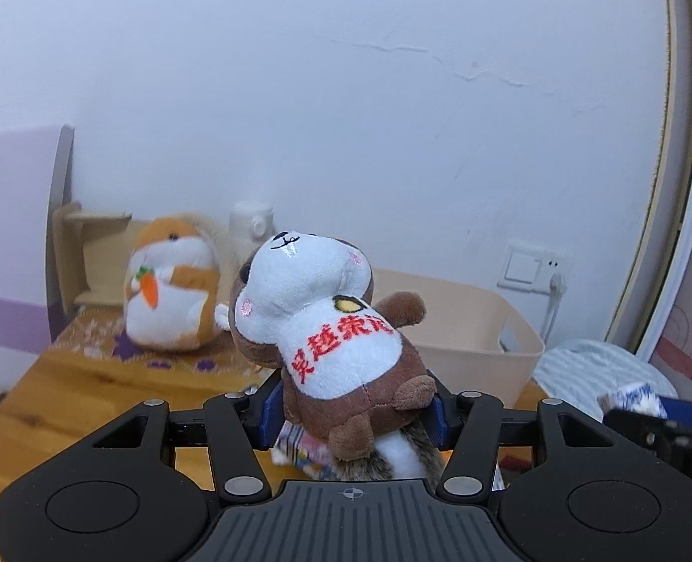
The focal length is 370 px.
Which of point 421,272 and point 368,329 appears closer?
point 368,329

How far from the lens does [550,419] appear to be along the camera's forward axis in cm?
8.1

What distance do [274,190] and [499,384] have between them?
0.419m

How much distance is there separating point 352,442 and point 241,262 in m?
0.445

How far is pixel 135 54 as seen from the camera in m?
0.440

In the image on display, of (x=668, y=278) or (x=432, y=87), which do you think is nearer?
(x=432, y=87)

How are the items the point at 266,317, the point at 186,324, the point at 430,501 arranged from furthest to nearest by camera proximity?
the point at 186,324 → the point at 266,317 → the point at 430,501

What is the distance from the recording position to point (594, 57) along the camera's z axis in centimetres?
51.3

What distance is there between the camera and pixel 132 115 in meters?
0.478

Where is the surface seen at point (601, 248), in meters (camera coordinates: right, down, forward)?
(0.554, -0.074, 0.672)

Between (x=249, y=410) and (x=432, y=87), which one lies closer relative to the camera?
(x=249, y=410)

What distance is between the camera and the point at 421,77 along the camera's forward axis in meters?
0.517

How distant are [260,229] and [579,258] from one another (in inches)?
24.92

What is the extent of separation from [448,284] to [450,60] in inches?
14.26

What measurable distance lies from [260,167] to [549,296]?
609 millimetres

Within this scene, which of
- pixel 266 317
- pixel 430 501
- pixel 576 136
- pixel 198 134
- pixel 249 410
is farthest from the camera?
pixel 576 136

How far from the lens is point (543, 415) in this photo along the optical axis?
0.084 m

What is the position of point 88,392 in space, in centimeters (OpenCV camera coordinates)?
(-29.8, 12.7, 34.2)

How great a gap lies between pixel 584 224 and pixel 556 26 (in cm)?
40.6

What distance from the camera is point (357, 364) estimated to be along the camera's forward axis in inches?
4.39

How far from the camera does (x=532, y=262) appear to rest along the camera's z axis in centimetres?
65.7

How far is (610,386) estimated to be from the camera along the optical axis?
1.583 ft

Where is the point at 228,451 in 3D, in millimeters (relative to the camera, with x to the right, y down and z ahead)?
(-26, 37, 73)
